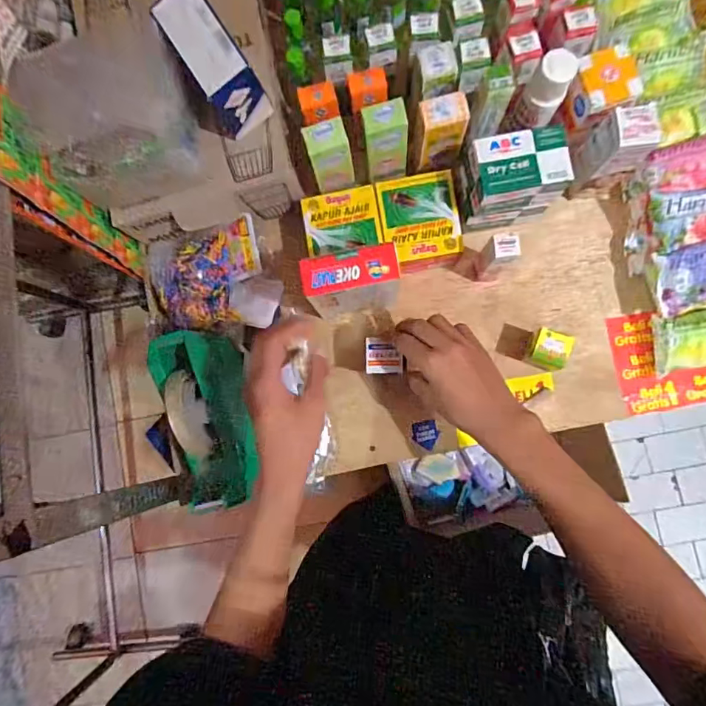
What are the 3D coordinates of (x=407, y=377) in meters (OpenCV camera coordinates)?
(0.057, 0.027, 0.521)

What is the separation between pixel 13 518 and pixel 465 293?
0.492m

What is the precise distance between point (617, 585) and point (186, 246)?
0.538m

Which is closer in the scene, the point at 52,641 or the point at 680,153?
the point at 680,153

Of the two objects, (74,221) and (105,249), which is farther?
(105,249)

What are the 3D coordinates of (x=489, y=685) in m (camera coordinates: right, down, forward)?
(0.171, 0.423, 0.593)

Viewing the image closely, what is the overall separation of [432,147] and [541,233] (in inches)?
6.68

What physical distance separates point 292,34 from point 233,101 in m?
0.157

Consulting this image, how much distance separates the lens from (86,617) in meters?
1.339

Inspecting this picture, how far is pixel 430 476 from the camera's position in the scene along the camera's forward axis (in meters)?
1.250

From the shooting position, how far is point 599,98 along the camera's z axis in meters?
0.489

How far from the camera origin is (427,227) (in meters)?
0.539

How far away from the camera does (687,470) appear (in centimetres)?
126.9

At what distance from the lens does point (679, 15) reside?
0.549 metres

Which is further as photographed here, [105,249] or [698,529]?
[698,529]

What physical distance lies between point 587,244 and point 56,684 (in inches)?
67.61

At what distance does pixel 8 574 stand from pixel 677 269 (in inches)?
68.01

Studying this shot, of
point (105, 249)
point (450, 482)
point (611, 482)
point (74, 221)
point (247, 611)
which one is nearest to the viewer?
point (247, 611)

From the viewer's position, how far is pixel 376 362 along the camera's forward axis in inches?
20.61

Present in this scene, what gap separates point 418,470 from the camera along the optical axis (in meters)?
1.254

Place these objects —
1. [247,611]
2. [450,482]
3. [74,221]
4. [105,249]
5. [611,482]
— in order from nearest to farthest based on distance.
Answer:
[247,611] < [74,221] < [105,249] < [611,482] < [450,482]

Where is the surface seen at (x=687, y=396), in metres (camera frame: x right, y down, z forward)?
(0.375, 0.050, 0.550)

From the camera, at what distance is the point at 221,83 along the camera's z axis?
0.455m
